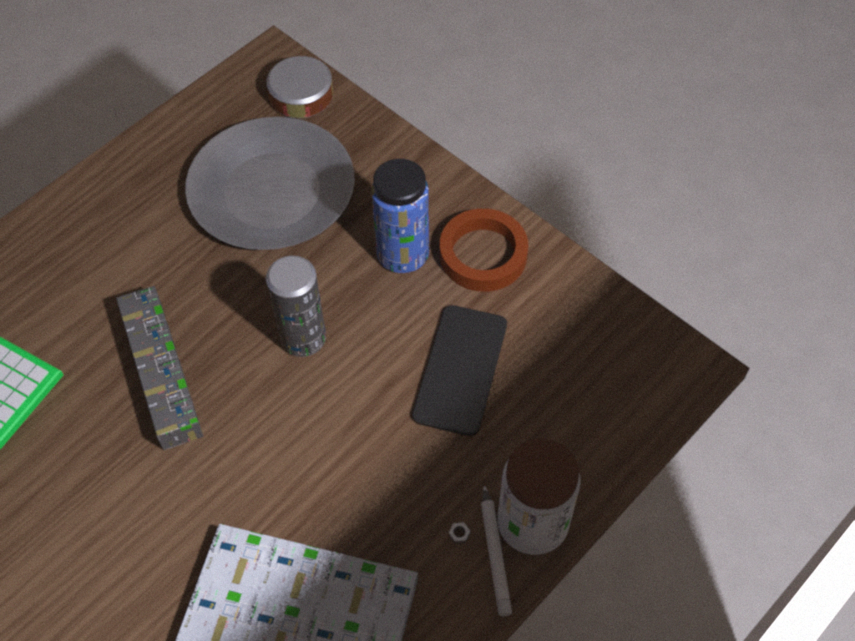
<question>Depth reading at the phone at (460, 370)? (Unit: m) Roughly is fine. Just the number.</question>
<answer>1.3</answer>
<question>Give me the range from the camera to the point at (215, 544). (Unit: m) Roughly is fine. Just the number.</question>
<answer>1.2</answer>
<question>How far does the point at (285, 608) lie from the point of view of this shot? (Unit: m) Roughly is fine. Just the number.</question>
<answer>1.1</answer>
<question>How far away from the viewer does the jar at (401, 215) sit? (Unit: m) Roughly is fine. Just the number.</question>
<answer>1.2</answer>
<question>Depth to the point at (87, 498), please. (Unit: m) Roughly is fine. Just the number.</question>
<answer>1.2</answer>
<question>The point at (370, 454) is less than 2 m from camera, true?</question>
<answer>Yes.</answer>
